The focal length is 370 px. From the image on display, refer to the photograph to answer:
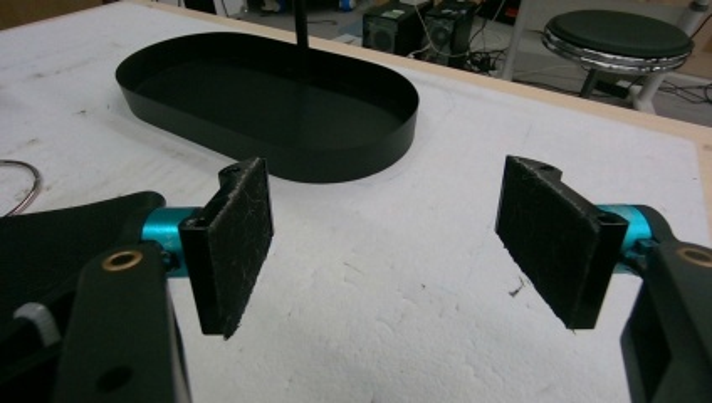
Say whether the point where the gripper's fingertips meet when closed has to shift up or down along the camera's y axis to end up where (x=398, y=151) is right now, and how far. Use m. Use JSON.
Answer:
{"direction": "up", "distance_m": 0.046}

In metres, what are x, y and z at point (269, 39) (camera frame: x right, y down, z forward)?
(-0.091, -0.175, 0.390)

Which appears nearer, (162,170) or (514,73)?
(162,170)

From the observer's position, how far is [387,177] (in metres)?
0.267

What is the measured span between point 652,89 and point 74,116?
1843mm

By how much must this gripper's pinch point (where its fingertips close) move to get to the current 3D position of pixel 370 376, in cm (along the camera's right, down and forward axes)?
(-0.2, 7.0, 5.1)

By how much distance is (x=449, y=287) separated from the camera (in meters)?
0.198

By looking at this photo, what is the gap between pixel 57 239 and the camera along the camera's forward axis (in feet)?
0.661

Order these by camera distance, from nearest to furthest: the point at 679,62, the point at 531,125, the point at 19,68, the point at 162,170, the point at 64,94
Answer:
the point at 162,170, the point at 531,125, the point at 64,94, the point at 19,68, the point at 679,62

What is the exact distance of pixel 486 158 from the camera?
284 millimetres

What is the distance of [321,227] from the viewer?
0.757 feet

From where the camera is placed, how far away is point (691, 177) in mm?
265

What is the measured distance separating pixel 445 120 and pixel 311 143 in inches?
4.85

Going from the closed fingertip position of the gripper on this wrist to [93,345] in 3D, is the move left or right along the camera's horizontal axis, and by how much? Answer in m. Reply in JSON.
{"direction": "left", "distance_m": 0.046}

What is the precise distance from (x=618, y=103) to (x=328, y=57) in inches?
68.65

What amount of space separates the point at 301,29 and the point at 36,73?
0.309 m

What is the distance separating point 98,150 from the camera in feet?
0.966

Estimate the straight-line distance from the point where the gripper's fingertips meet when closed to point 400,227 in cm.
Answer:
12.0

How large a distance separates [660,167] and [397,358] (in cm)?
25.7

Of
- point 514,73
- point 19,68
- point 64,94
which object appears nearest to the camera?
point 64,94

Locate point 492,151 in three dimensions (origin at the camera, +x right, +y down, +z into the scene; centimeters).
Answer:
(11.0, -4.0, 29.0)

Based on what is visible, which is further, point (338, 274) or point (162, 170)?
point (162, 170)

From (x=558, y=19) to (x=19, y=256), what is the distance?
3.613ft

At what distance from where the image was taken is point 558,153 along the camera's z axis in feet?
0.945

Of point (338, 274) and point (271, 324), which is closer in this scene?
point (271, 324)

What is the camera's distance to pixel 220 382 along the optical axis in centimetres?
16.2

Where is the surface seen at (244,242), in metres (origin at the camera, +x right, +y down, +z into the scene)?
(-0.027, 0.010, 0.089)
